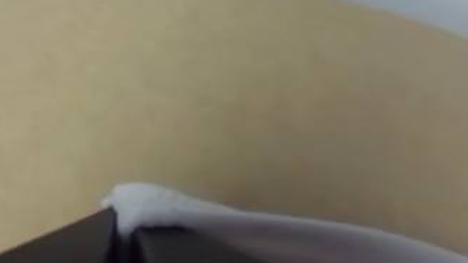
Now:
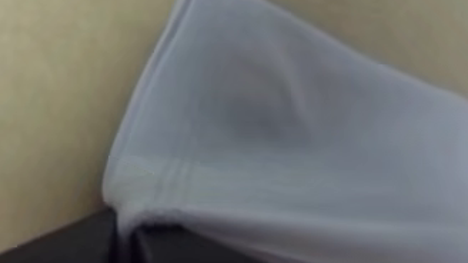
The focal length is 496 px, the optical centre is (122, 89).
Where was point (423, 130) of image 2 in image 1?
[328, 194]
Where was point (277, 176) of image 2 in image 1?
hidden
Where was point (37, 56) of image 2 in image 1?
out of view
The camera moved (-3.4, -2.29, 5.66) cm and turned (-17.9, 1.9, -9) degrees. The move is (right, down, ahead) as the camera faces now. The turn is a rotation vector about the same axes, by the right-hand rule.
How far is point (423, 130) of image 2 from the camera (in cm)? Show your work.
Match in image 1: (328, 194)
Lens distortion: too large to triangulate
Depth: about 17.4 cm
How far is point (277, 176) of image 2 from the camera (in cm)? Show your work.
Match in image 1: hidden, so can't triangulate
Depth: about 15.1 cm
